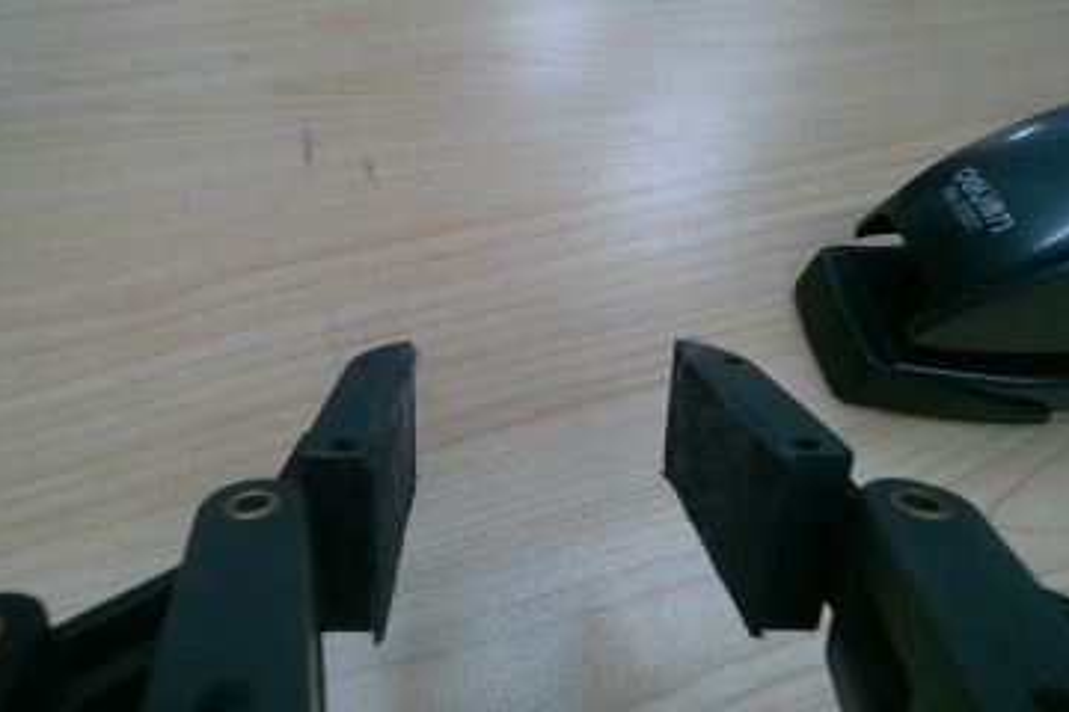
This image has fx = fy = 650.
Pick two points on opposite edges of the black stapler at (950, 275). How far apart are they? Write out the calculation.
True size ≈ 6.4 cm
Edge pixels: (950, 155), (950, 416)
Size in pixels = 416 - 155 = 261 px
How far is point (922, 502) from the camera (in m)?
0.067
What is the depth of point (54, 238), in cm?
20.8
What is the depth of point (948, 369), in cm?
15.5
